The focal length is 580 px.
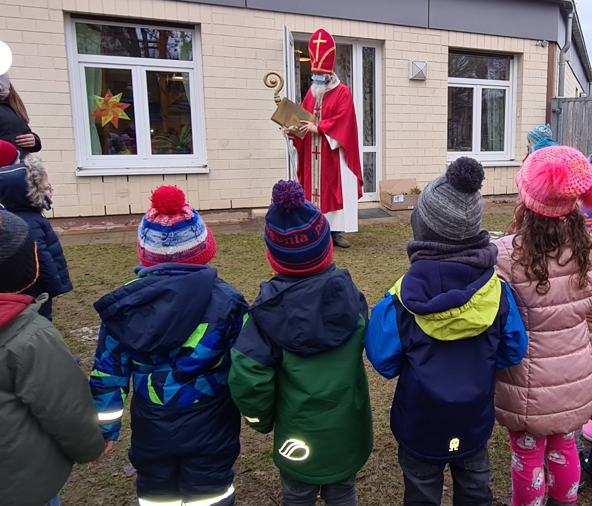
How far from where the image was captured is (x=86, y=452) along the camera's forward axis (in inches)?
76.0

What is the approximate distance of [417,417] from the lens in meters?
2.06

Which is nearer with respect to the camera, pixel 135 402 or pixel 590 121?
pixel 135 402

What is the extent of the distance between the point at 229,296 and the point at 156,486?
79 centimetres

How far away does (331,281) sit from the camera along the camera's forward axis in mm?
2065

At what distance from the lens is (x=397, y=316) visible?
213 cm

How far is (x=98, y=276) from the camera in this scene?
6.66 meters

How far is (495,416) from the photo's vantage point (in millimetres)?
2410

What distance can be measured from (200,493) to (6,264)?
112cm

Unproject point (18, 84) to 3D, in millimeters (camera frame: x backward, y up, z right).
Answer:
(-8388, 2395, -3977)

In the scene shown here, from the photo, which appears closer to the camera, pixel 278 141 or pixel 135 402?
pixel 135 402

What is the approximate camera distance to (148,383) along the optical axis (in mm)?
2121

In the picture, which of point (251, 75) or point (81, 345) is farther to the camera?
point (251, 75)

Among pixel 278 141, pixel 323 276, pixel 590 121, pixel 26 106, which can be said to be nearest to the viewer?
pixel 323 276

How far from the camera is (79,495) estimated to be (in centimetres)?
290

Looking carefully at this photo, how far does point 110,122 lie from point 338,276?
809cm

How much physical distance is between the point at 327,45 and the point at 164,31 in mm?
3256

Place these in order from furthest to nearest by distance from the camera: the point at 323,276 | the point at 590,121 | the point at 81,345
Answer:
the point at 590,121
the point at 81,345
the point at 323,276

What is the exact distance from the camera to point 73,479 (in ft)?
9.90

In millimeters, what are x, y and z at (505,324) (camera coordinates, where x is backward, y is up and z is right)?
(-2170, -266, 769)

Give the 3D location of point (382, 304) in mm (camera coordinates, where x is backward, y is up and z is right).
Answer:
(-2178, -194, 318)

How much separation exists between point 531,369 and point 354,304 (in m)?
0.80

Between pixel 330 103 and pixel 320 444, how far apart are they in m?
6.38
